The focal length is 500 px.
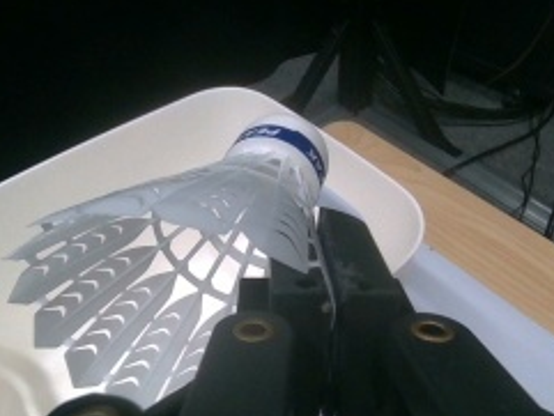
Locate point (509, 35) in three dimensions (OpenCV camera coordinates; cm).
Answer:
(60.2, -44.7, 132.3)

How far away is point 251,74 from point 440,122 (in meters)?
0.59

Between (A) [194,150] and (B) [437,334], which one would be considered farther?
(A) [194,150]

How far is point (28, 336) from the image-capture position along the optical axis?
342mm

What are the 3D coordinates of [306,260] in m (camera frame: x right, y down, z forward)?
(0.005, 0.010, 0.092)

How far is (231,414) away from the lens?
2.19 inches

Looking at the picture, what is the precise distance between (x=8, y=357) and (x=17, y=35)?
906 mm

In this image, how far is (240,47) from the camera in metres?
1.40

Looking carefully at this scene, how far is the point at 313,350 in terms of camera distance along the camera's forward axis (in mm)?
79

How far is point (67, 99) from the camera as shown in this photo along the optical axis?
1.19 meters

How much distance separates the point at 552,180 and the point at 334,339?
1.49 m

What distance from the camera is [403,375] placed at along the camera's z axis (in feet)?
0.21

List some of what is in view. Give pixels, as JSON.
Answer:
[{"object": "white shuttlecock", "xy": [180, 240]}]

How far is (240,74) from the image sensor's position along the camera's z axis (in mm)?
1462

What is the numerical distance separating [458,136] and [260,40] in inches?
25.62

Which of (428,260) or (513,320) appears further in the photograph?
(428,260)

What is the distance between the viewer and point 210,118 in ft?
1.10
